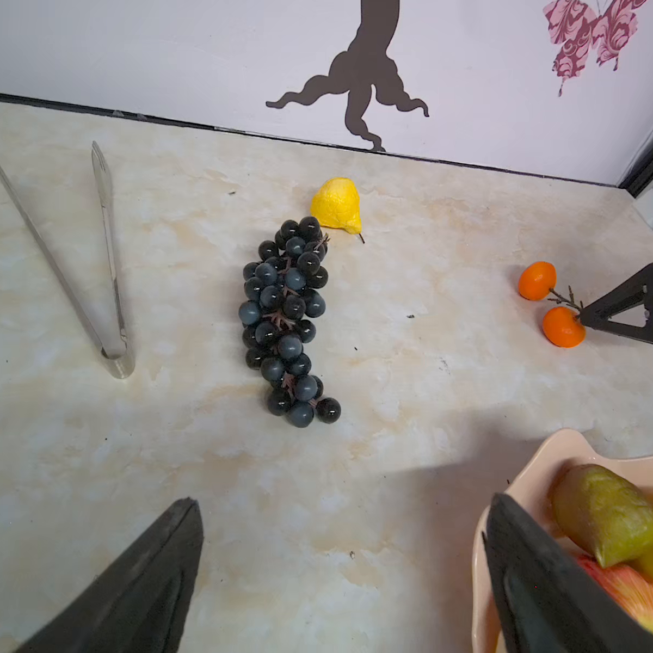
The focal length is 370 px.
Input: When the brown-green fruit at pixel <603, 511> is moved to the lemon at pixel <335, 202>, does it go right or left in the photo?
A: right B: left
Output: B
Input: What vertical direction in the picture is the brown-green fruit at pixel <603, 511> from the lemon, up or down?
A: down B: up
Output: A
